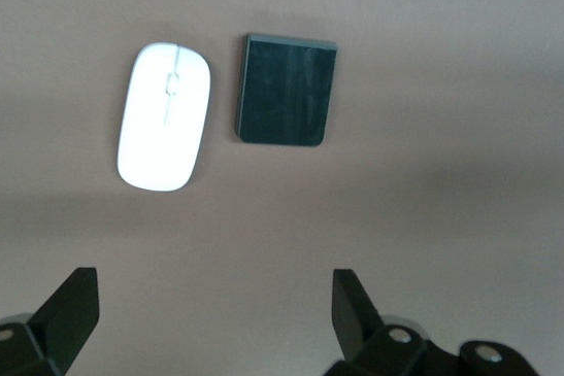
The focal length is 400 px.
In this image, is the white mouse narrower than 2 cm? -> no
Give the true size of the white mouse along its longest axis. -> 10.8 cm
